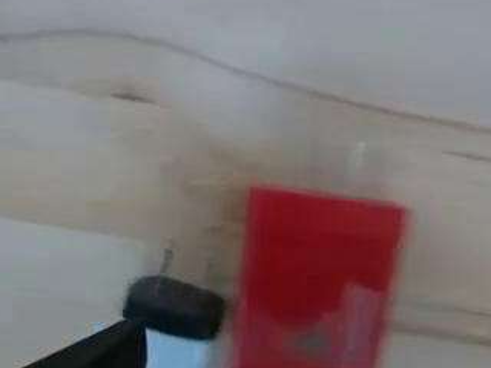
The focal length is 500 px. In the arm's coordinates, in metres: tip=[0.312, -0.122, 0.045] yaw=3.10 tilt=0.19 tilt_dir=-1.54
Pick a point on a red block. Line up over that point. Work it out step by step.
Red block: pixel (316, 287)
Where the gripper would land: (321, 302)
Error right in the image ≈ -0.001 m
Error up in the image ≈ 0.005 m
Image right, in the arm's axes = (cos(yaw), sin(yaw)) = (cos(3.10), sin(3.10)) = (-0.999, 0.042)
Image up, in the arm's axes = (-sin(yaw), cos(yaw)) = (-0.042, -0.999)
Move = error right × image right + error up × image up = -0.001 × (-0.999, 0.042) + 0.005 × (-0.042, -0.999) = (0.001, -0.005) m
Target = tip + move = (0.312, -0.122) + (0.001, -0.005) = (0.313, -0.127) m
Distance to move = √(0.001² + (-0.005)²) = 0.005 m
Lined up already (within 0.02 m)? 0.005 < 0.02, so yes
